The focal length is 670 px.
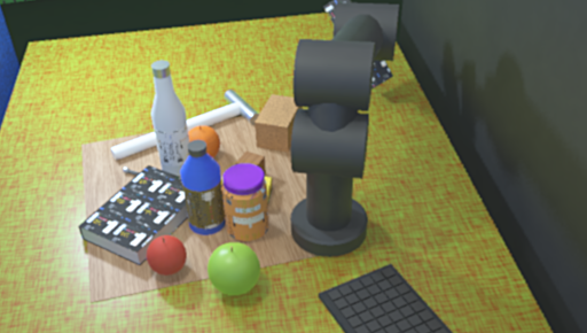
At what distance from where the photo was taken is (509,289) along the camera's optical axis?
1.02 metres

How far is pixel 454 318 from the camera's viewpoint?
38.65 inches

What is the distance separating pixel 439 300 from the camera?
1009mm

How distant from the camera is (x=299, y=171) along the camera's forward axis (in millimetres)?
1010

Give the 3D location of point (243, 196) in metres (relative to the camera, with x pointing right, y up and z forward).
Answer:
(-0.079, -0.048, 1.049)

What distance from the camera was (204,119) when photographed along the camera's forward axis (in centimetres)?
135.9

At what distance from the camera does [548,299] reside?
111.8cm

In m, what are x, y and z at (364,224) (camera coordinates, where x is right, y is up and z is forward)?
(0.113, -0.094, 1.089)

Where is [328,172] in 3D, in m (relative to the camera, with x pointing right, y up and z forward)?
(0.051, -0.009, 0.994)

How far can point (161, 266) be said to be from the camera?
3.344 ft

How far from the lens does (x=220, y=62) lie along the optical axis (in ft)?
5.21

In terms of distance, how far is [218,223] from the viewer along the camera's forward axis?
3.675 feet
